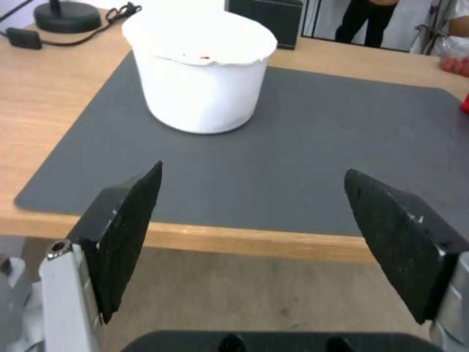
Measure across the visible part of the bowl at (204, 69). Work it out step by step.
Physical size ~ 18.0 cm
Edges: (138, 74), (267, 66)
Size in pixels = sqrt((267 - 138)**2 + (74 - 66)**2) = 129 px
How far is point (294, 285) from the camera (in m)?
1.050
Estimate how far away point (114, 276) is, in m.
0.085
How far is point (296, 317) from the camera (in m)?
0.965
